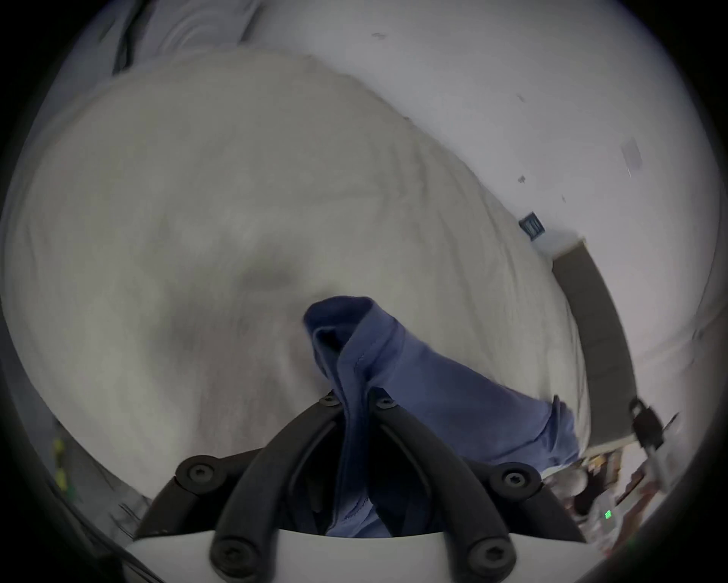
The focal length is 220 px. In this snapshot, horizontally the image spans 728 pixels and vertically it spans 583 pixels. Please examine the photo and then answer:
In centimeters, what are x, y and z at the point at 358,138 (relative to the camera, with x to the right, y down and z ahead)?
(-1.0, -27.3, 32.0)

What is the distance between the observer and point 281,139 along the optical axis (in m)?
0.217

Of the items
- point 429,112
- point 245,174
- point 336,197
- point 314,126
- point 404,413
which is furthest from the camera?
point 429,112

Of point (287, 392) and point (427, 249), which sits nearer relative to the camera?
point (287, 392)

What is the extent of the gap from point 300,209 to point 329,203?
0.120ft

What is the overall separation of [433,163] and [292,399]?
601 millimetres

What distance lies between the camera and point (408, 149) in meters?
0.431

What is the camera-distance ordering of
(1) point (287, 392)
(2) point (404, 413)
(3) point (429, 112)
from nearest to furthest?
1. (2) point (404, 413)
2. (1) point (287, 392)
3. (3) point (429, 112)

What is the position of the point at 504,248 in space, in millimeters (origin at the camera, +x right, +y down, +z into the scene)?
(383, -122, 504)

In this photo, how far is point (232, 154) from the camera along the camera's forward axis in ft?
0.564

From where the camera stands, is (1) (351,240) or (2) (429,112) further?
(2) (429,112)

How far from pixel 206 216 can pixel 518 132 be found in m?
1.208

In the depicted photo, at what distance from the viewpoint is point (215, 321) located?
122 millimetres

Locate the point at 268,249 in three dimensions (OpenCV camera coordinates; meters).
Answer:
(-0.078, -0.035, 0.161)

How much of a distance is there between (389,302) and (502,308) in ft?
0.894

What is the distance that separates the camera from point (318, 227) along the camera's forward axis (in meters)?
0.197

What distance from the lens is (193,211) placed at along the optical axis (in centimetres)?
13.4

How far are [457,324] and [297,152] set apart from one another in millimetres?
292

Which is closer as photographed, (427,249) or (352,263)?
(352,263)

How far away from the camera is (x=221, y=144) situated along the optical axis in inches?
6.59

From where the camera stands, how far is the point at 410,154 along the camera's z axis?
0.419 m

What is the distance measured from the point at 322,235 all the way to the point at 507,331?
0.347 metres

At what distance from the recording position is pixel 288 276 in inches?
6.41
